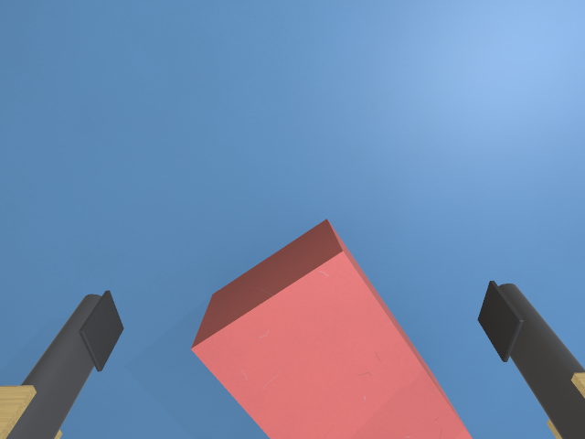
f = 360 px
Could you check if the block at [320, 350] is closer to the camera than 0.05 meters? nope
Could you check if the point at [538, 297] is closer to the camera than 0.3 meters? yep
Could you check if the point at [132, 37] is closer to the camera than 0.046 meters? nope
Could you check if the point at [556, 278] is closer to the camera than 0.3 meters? yep
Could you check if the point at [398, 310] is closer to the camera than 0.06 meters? nope
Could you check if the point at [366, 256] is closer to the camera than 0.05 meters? nope
